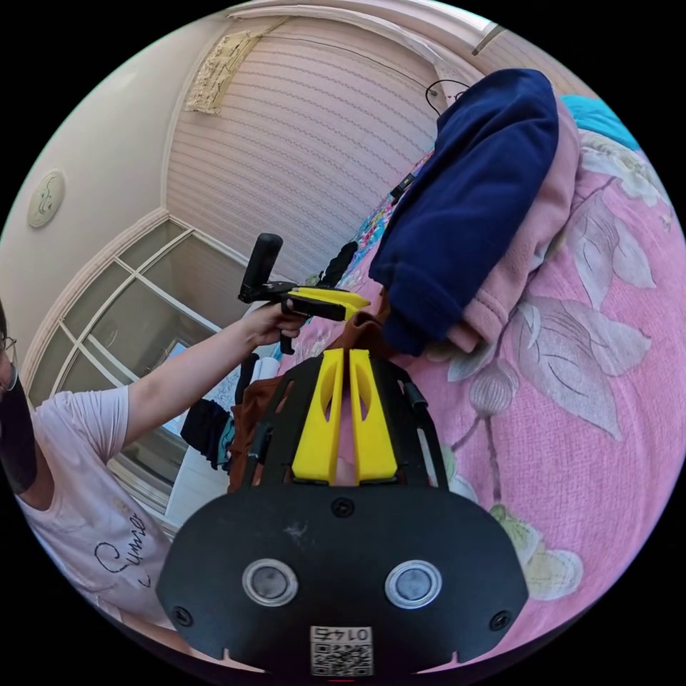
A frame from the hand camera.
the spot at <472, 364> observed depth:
0.107m
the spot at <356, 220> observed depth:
1.410m
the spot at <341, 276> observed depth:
0.869m
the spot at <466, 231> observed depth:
0.071m
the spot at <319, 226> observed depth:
1.513m
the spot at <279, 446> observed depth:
0.066m
